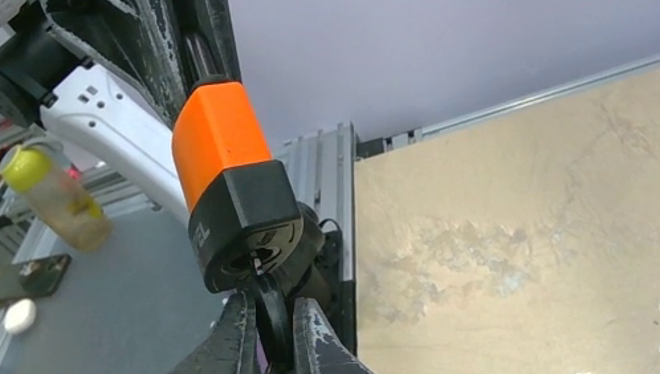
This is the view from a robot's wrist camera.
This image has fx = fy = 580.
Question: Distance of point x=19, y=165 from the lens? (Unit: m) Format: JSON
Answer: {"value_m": 0.728}

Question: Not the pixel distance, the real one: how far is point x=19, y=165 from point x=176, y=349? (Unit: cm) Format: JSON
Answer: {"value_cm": 33.5}

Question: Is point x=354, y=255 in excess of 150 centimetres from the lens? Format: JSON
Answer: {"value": false}

